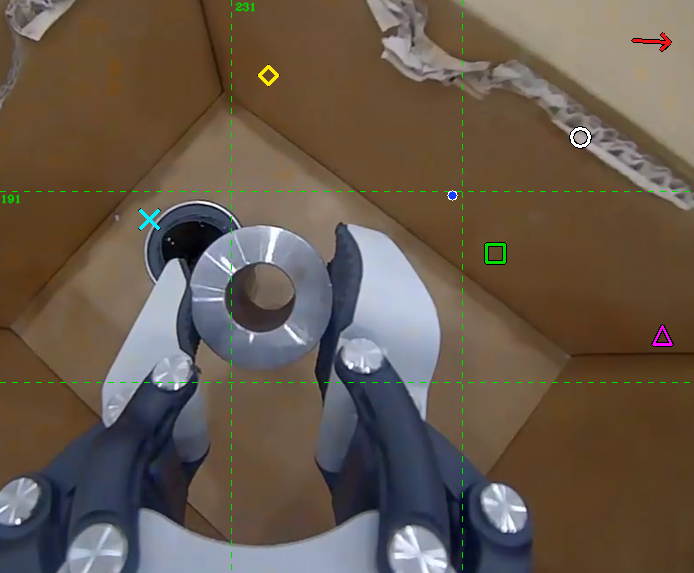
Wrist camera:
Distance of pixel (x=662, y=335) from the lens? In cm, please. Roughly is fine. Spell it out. Twenty centimetres.
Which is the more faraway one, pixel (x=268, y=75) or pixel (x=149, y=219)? Pixel (x=149, y=219).
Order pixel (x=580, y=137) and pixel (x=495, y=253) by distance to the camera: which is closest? Pixel (x=580, y=137).
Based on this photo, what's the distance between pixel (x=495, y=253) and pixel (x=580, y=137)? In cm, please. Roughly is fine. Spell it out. Ten centimetres.
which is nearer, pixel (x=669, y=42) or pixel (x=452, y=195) Pixel (x=669, y=42).
